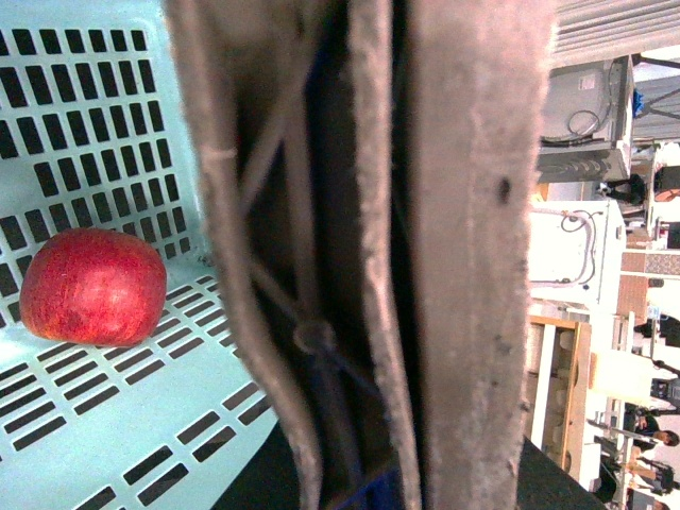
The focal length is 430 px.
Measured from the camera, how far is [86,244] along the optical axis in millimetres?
247

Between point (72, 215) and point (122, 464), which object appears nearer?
point (122, 464)

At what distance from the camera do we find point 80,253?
24.3 centimetres

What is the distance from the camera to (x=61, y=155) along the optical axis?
10.89 inches

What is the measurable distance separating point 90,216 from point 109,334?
0.10 m

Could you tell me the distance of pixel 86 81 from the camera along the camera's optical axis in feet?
0.91

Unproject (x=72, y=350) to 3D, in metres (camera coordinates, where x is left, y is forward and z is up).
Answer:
(0.182, 0.286, -0.061)

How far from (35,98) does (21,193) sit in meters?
0.06

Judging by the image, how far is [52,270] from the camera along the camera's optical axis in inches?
9.37

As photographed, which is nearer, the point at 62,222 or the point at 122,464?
the point at 122,464

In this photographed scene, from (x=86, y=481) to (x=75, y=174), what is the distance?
7.53 inches

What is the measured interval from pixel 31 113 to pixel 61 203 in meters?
0.06

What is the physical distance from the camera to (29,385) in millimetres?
264

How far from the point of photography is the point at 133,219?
1.036ft

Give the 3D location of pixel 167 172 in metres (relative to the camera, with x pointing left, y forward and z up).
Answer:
(0.135, 0.332, 0.069)

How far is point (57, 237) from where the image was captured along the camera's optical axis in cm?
24.7

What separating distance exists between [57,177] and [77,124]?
0.04 m

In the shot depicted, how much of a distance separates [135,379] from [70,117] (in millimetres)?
177

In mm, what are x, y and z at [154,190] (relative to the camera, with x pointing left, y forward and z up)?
(143, 326, 53)

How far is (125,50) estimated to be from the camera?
0.957 feet
